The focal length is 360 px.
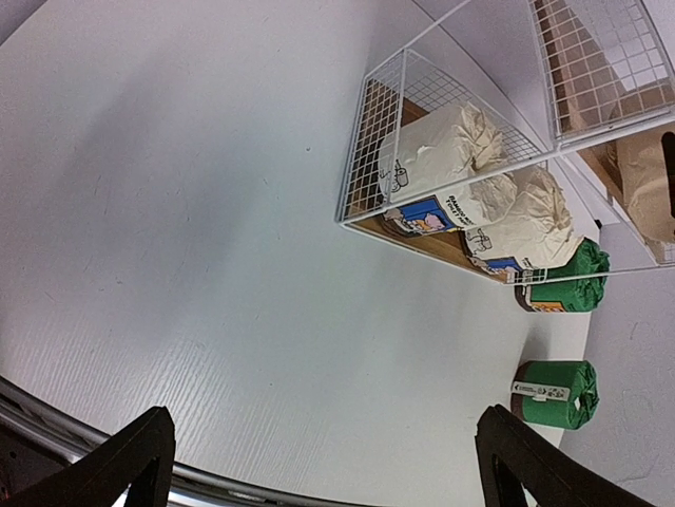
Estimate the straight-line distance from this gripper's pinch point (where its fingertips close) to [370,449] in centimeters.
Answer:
32.6

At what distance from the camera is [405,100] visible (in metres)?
0.44

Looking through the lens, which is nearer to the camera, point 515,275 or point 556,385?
point 556,385

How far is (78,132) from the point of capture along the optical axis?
255 millimetres

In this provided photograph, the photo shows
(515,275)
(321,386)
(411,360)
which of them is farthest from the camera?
(515,275)

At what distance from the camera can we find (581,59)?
0.16 m

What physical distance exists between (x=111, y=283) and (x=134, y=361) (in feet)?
0.22

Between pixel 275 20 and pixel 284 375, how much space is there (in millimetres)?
390

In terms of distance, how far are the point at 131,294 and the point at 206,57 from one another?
9.51 inches

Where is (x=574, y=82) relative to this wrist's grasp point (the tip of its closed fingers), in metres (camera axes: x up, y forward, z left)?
(0.149, 0.069, -0.146)

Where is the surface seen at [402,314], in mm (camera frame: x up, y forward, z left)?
(-76, 402, -86)

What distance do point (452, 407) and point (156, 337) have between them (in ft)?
1.23

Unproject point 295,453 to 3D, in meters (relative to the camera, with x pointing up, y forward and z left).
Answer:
(-0.207, 0.321, 0.032)

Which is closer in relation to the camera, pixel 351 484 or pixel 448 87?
pixel 351 484

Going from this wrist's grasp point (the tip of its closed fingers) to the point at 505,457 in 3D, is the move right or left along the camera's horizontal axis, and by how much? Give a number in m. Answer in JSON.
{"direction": "right", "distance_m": 0.047}

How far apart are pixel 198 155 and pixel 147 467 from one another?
28.2 cm

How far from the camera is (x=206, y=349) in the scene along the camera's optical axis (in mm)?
295

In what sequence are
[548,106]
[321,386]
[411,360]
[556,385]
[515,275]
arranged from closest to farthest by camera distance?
[548,106]
[321,386]
[411,360]
[556,385]
[515,275]

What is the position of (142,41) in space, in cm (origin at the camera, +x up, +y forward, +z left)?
(20.6, 28.7, 18.5)

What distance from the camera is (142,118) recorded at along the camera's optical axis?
28.5 centimetres

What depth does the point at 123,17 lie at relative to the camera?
278 millimetres

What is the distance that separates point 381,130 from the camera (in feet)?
1.21

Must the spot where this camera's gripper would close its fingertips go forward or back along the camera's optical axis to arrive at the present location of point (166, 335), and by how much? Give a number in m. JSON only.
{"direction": "forward", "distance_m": 0.186}

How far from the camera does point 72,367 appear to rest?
0.771 ft

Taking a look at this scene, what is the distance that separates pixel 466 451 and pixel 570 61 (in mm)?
496

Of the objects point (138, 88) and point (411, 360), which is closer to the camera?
point (138, 88)

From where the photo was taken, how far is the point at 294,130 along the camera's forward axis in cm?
35.9
